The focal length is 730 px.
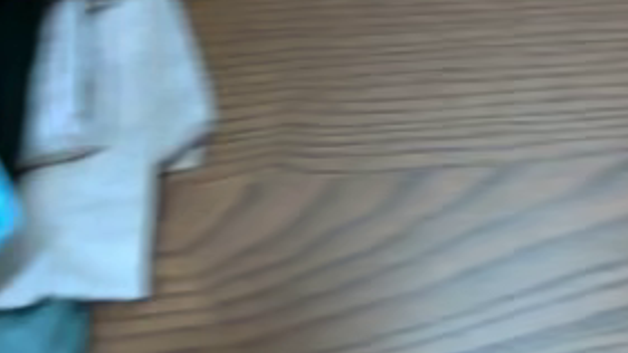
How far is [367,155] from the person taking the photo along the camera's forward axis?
0.277m

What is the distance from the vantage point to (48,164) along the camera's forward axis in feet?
0.798

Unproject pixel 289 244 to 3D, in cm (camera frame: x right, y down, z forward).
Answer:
(-0.9, 2.6, 26.9)

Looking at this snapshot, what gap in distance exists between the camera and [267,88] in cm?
28.7

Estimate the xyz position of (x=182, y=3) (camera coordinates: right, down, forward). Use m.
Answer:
(-0.051, -0.067, 0.300)

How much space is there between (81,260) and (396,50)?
141 millimetres

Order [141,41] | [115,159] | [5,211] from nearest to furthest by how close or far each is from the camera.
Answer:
[5,211], [115,159], [141,41]

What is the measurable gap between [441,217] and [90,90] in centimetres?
13.0

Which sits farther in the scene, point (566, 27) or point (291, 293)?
point (566, 27)

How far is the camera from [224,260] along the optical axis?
0.269 meters

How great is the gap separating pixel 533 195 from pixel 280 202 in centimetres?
9.4

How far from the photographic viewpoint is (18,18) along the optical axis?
0.735 ft

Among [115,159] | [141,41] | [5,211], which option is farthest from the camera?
[141,41]

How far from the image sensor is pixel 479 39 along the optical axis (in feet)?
0.942

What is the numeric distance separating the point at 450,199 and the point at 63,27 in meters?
0.144

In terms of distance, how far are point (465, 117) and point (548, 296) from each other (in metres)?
0.075

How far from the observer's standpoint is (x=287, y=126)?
282 millimetres

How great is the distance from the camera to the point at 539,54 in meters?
0.284

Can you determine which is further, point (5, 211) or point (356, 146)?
point (356, 146)

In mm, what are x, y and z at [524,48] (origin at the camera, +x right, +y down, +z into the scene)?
(82, -50, 285)

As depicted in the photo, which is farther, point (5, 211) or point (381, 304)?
point (381, 304)

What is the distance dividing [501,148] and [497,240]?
36mm

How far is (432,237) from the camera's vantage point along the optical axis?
266mm
